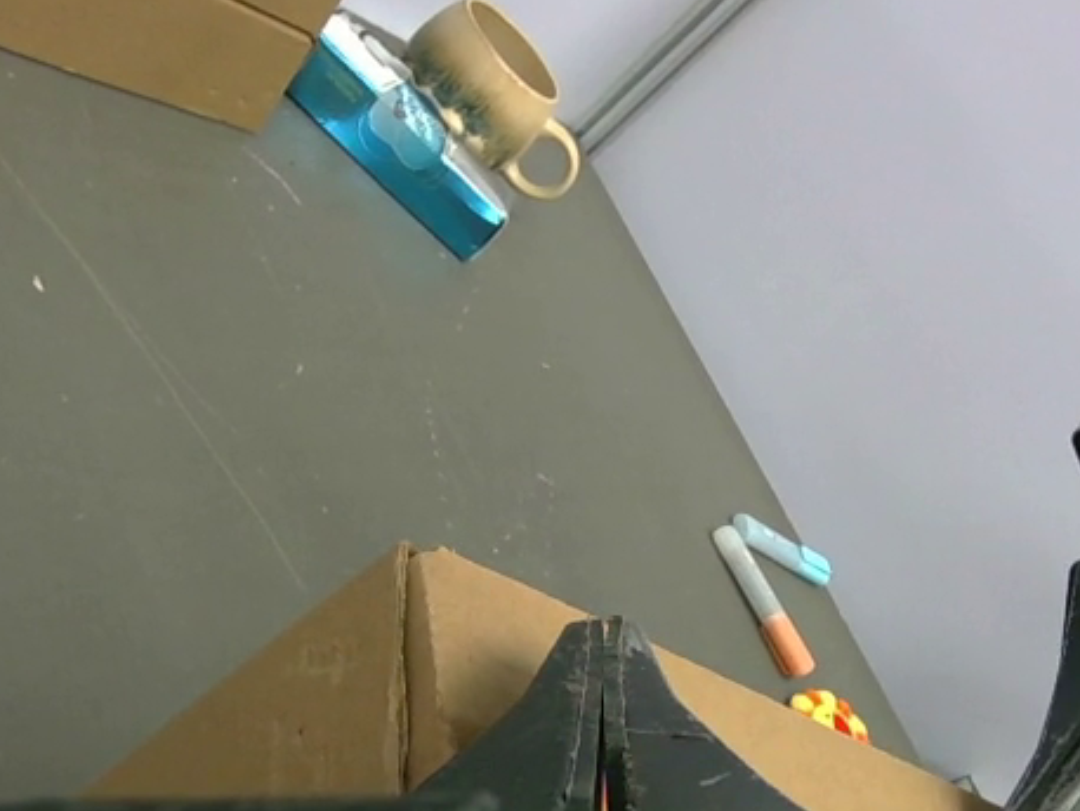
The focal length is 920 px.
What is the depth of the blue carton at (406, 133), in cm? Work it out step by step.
True size ≈ 5.7 cm
Edges: (368, 173), (432, 107)
Apparent size = √((432 − 368)² + (173 − 107)²) = 92 px
Depth = focal length × true size ÷ apparent size = 920 × 5.7 ÷ 92 = 57.0 cm
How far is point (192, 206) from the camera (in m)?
0.431
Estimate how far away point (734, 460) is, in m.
0.779
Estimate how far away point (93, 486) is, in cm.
31.9
